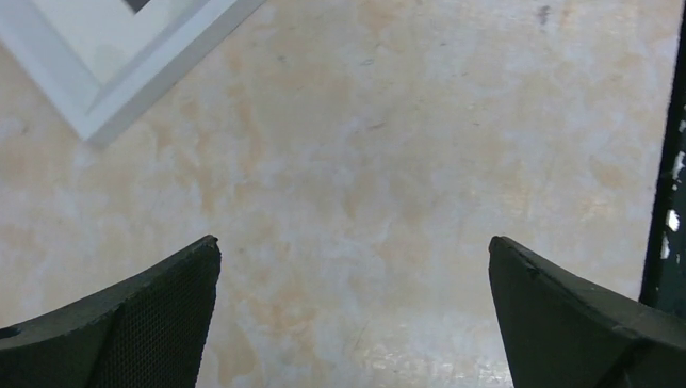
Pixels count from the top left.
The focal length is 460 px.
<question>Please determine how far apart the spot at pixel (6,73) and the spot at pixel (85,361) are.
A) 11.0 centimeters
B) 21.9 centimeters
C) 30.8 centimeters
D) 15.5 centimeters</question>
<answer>C</answer>
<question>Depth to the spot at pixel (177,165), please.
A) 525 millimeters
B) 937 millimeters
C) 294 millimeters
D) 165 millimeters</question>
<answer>C</answer>
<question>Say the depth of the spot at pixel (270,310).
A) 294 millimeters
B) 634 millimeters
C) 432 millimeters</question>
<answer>A</answer>
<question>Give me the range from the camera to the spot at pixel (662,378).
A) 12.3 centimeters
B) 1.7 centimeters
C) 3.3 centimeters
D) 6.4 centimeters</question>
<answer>D</answer>
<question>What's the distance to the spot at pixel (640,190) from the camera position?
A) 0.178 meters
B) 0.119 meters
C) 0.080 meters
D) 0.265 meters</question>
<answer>D</answer>
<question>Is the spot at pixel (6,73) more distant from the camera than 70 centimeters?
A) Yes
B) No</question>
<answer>B</answer>
